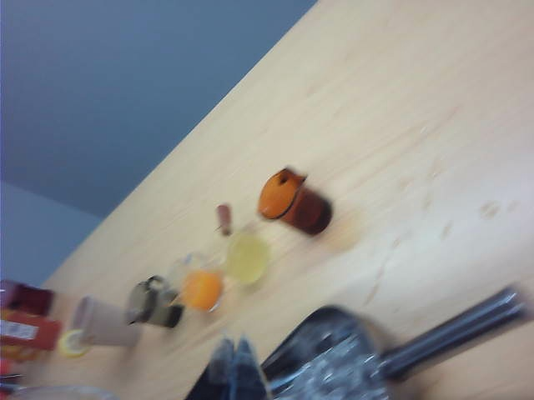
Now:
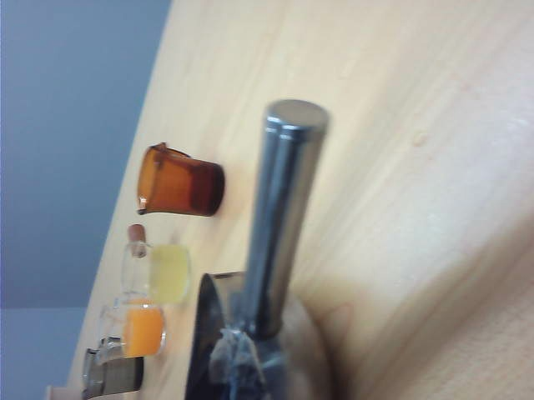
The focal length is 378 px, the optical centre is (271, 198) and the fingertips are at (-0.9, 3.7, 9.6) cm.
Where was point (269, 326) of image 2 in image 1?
[402, 376]
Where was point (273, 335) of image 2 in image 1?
[399, 381]
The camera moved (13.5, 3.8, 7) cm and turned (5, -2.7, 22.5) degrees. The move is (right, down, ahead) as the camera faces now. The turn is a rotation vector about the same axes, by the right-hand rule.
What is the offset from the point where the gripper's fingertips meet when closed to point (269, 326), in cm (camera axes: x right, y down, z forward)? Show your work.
Match in image 1: (402, 376)
Lens distortion: small
With the camera's turn undone = (402, 376) rotated by (-5, 2.7, -22.5) degrees = (497, 349)
Shift in x = 497 - 269 = 228 px
Pixels from centre = 497 - 271 = 226 px
Depth = (focal length * move right - pixels from centre * move ahead) / shift = (378 * 13.5 - 226 * 7) / 228 = (5103 - 1582) / 228 = 3521 / 228 = 15.4 cm
Right of the camera = (x - centre x) * depth / focal length = (269 - 271) * 15.4 / 378 = -0.1 cm
Down from the camera = (y - centre y) * depth / focal length = (326 - 198) * 15.4 / 378 = 5.2 cm
From the fingertips = (right, down, depth) - fingertips = (-0.1, 5.2, 15.4) - (-0.9, 3.7, 9.6) = (0.8, 1.5, 5.8) cm
Between the fingers? no
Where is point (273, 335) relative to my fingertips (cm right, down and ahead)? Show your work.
Match in image 1: (399, 381)
Lens distortion: small
With the camera's turn undone = (399, 381) rotated by (-5, 2.7, -22.5) degrees = (496, 355)
Shift in x = 496 - 273 = 223 px
Pixels from centre = 496 - 271 = 225 px
Depth = (focal length * move right - pixels from centre * move ahead) / shift = (378 * 13.5 - 225 * 7) / 223 = (5103 - 1575) / 223 = 3528 / 223 = 15.8 cm
Right of the camera = (x - centre x) * depth / focal length = (273 - 271) * 15.8 / 378 = 0.1 cm
Down from the camera = (y - centre y) * depth / focal length = (335 - 198) * 15.8 / 378 = 5.7 cm
From the fingertips = (right, down, depth) - fingertips = (0.1, 5.7, 15.8) - (-0.9, 3.7, 9.6) = (1.0, 2.0, 6.2) cm
Between the fingers? no
